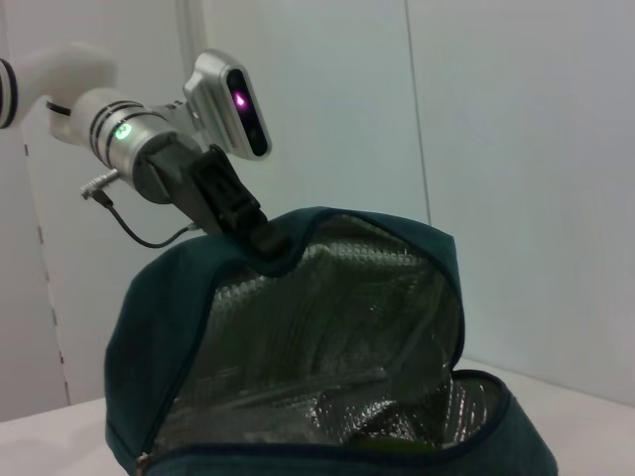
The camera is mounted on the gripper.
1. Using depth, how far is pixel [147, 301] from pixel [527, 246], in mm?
Approx. 396 millimetres
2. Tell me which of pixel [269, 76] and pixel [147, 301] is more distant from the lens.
Pixel [269, 76]
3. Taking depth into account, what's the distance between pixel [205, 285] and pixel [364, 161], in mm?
Approx. 517 millimetres
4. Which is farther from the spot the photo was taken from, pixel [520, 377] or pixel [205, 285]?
Pixel [520, 377]
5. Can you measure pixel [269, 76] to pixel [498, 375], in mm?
Approx. 615 millimetres
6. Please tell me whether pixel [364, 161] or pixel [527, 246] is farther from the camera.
Pixel [364, 161]
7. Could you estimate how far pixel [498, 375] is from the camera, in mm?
Approx. 639 millimetres
